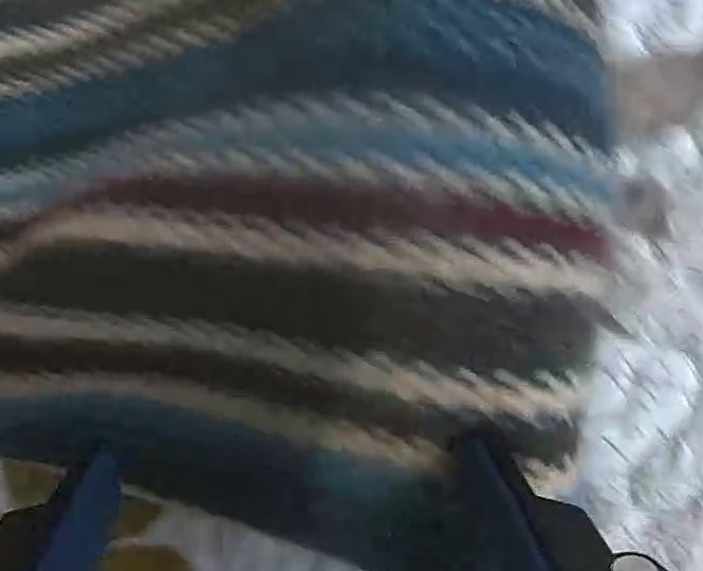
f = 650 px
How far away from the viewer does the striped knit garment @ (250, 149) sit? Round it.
Depth: 5in.

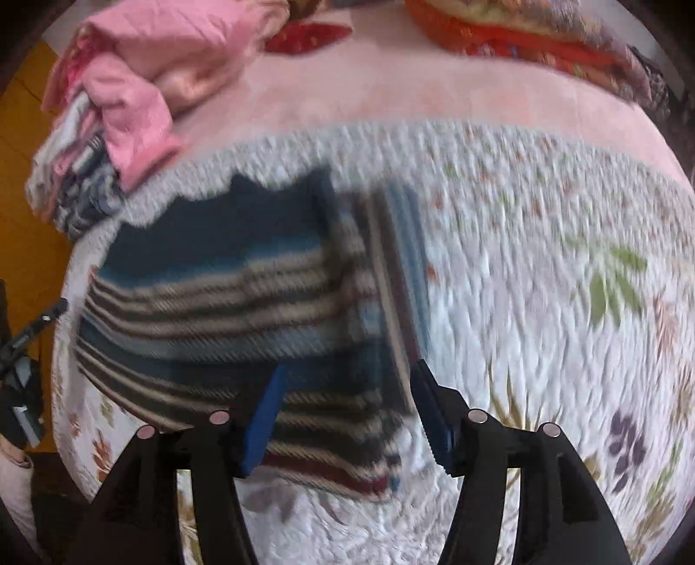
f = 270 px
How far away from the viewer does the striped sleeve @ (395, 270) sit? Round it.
Depth: 7in.

